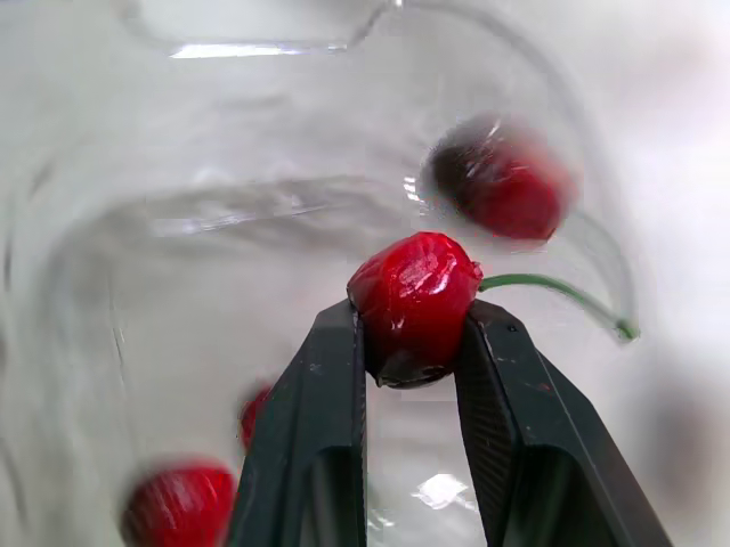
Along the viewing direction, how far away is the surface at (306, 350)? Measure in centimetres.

The depth is 7.3 cm.

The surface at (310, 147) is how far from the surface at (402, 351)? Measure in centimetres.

I get 10.9 cm.

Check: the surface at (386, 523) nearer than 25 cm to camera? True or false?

True

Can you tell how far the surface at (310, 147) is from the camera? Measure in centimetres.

Maybe 16.7 cm.

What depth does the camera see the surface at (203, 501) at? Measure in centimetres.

12.1 cm from the camera.

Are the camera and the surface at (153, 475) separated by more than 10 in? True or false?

False

